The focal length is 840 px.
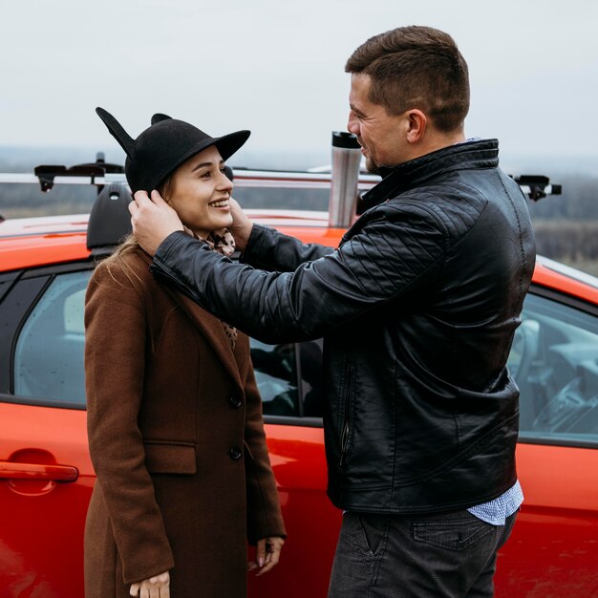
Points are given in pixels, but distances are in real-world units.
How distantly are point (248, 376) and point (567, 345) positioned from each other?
1028mm

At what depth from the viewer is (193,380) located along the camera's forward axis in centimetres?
187

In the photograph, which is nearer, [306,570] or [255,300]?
[255,300]

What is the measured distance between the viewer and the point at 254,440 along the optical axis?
212 centimetres

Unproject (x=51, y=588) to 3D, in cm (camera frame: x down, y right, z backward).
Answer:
(79, -68, -230)

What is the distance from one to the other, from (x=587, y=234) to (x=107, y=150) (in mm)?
14640

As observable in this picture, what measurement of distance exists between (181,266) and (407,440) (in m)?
0.58

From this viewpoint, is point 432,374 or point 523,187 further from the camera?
point 523,187

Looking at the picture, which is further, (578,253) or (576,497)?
(578,253)

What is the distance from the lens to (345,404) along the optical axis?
1.74 metres

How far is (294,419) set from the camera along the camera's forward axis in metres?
2.39

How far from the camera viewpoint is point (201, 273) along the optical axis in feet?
5.66

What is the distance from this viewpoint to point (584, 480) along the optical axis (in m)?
2.31

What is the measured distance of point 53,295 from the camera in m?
2.43

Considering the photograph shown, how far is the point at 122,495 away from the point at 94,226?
0.90m

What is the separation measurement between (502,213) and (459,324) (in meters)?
0.24

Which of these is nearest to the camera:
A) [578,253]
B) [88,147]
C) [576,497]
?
[576,497]

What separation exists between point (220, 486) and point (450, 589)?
1.83ft

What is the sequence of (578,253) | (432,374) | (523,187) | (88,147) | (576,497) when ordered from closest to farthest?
(432,374)
(576,497)
(523,187)
(578,253)
(88,147)

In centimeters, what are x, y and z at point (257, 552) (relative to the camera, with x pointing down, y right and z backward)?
(64, -11, -213)

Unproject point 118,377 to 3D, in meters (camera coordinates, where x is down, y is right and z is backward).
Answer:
(0.16, -0.37, -1.75)

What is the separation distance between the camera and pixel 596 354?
2.49 metres

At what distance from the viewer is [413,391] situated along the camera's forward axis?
1683mm
